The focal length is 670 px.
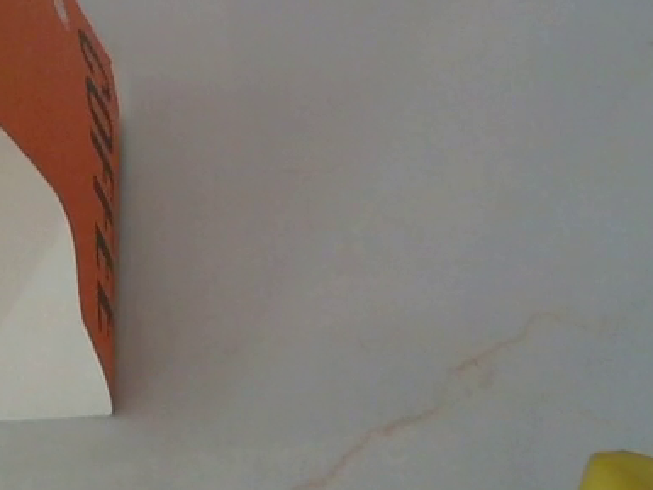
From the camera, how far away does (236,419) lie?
171 millimetres

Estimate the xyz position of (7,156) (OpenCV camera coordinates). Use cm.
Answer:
(-10.5, -2.9, 20.8)

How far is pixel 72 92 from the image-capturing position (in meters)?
0.165

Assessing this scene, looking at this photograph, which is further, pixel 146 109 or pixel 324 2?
pixel 324 2

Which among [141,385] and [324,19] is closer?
[141,385]

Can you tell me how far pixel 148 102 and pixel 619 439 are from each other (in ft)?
0.570

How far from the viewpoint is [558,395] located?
0.182m

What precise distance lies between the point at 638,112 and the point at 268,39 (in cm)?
12.8

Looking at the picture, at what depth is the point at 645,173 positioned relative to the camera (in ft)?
0.728

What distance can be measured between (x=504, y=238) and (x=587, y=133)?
5.2cm

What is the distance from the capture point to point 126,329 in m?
0.182

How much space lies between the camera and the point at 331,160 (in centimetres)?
21.7

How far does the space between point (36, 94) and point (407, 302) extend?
113 mm

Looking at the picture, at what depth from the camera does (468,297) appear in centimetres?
19.5

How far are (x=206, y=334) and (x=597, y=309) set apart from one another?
0.109 metres

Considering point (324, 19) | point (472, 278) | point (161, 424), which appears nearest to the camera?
point (161, 424)

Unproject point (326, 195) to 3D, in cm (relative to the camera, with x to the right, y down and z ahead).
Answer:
(0.0, -1.5, 21.0)

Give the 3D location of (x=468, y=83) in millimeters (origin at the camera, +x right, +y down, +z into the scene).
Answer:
(48, -56, 238)

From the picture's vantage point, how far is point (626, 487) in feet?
0.292

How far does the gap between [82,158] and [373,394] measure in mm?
97

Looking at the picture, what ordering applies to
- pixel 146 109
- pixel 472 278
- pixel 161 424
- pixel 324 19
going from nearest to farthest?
pixel 161 424, pixel 472 278, pixel 146 109, pixel 324 19

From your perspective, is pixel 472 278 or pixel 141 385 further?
pixel 472 278

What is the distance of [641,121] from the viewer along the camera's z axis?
233mm
